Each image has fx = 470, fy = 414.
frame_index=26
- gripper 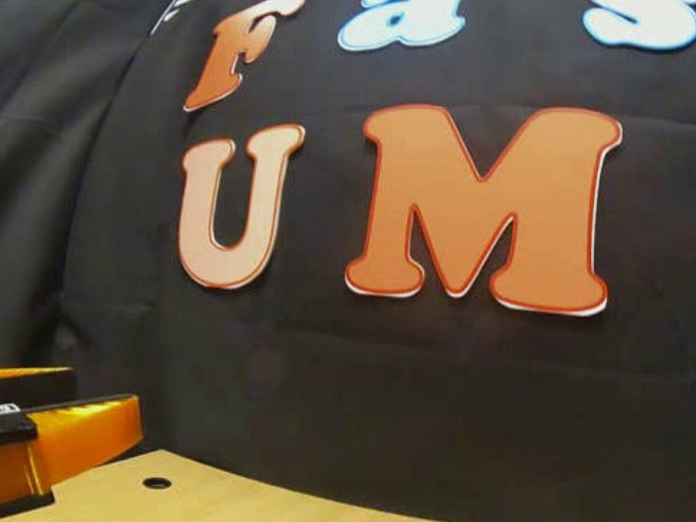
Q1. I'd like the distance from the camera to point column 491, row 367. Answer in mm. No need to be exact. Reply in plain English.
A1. I'd say 557 millimeters.

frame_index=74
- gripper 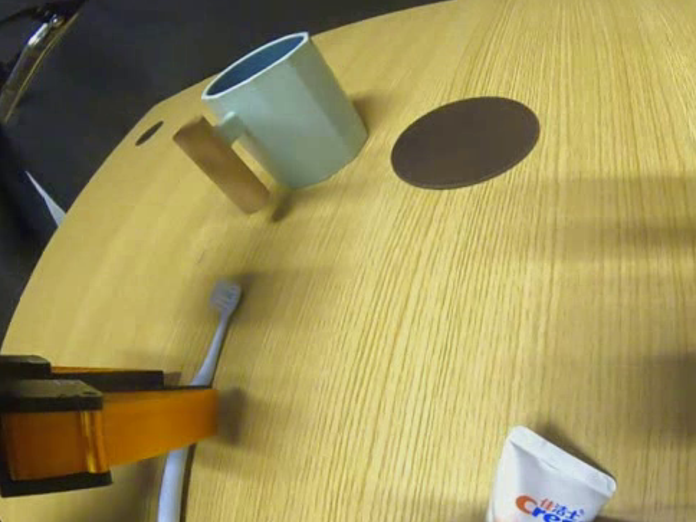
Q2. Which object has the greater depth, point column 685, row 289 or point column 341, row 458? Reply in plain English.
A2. That's point column 341, row 458.

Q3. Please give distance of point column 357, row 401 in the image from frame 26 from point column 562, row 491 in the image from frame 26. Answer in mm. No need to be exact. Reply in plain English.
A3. Just about 332 millimeters.

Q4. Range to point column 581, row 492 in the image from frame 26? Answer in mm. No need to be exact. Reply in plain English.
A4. About 479 millimeters.

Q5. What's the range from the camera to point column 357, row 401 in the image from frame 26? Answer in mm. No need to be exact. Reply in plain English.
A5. That's 647 millimeters.

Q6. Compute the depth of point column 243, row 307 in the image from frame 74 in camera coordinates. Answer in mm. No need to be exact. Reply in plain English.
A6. Somewhere near 267 millimeters.

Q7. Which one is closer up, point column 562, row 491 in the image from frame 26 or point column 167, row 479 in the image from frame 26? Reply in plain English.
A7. Point column 562, row 491 in the image from frame 26, by the look of it.

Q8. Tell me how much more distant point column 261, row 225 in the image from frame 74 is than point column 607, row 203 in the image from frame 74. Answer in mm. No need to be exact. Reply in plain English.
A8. Point column 261, row 225 in the image from frame 74 is 118 millimeters farther back.

